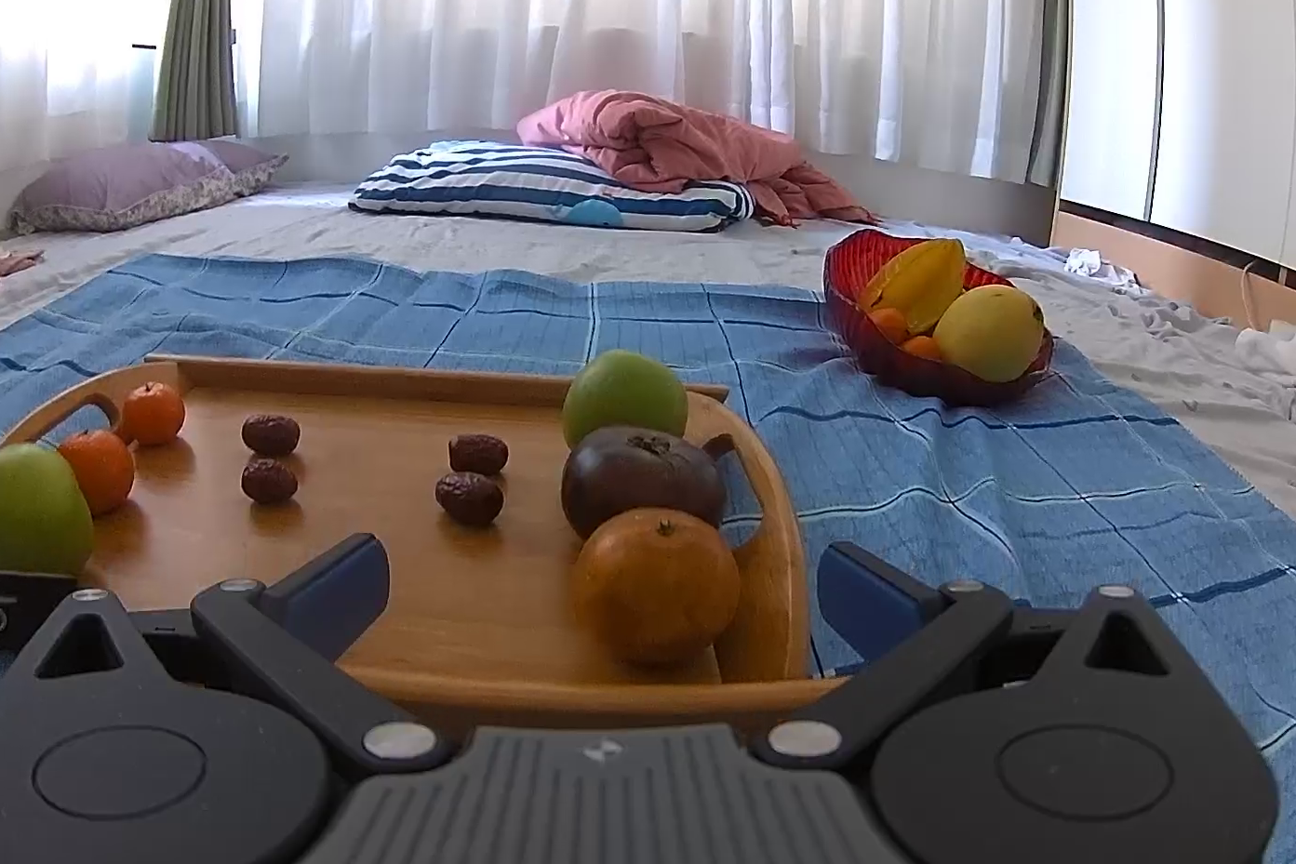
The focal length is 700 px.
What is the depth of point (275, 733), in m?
0.054
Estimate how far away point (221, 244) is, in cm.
87.7
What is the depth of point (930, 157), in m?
1.614
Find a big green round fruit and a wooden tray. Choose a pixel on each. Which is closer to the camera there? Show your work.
Big green round fruit: pixel (621, 388), depth ~ 31.5 cm
Wooden tray: pixel (475, 640), depth ~ 22.1 cm
Compare the depths: 22.1 < 31.5
Answer: wooden tray
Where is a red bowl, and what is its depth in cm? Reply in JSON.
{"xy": [853, 261], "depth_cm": 59.7}
